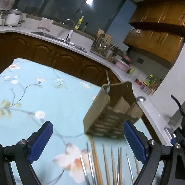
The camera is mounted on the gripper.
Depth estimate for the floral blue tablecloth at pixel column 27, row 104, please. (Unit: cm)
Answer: 25.0 cm
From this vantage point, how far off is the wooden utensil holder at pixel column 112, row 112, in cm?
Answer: 24.9 cm
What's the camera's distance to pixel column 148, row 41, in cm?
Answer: 109.8 cm
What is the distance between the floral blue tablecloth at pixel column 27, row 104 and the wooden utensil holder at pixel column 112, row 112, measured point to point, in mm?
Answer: 245 mm
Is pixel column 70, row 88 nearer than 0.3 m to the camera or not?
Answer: nope
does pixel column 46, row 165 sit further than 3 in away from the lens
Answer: yep
